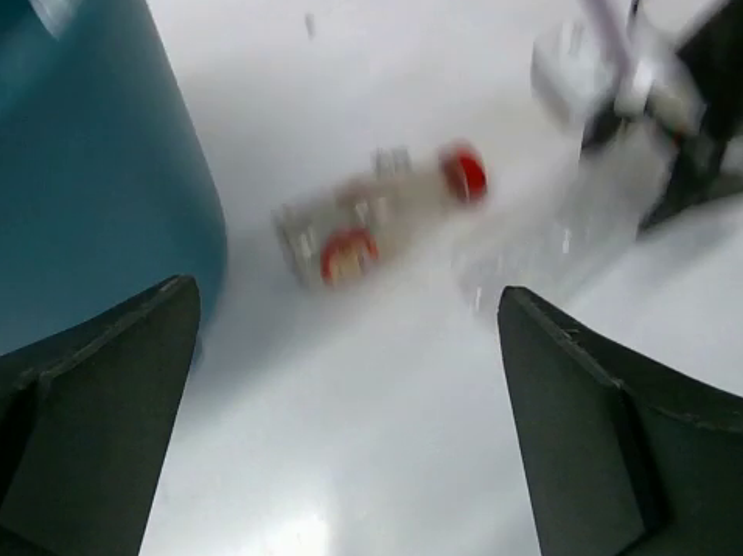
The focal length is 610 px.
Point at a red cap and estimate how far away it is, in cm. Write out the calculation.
Pixel: (460, 163)
Edges: (454, 146), (474, 200)
Size in the image = sqrt((474 - 454)^2 + (200 - 146)^2) = 58 px
Physical size: about 4.1 cm
Depth = focal length * physical size / size in the image = 610 * 4.1 / 58 = 43.1 cm
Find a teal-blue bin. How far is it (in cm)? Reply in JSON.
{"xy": [25, 218], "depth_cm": 20.9}
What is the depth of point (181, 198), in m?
0.315
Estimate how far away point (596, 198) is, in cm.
43.7
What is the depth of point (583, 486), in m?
0.089
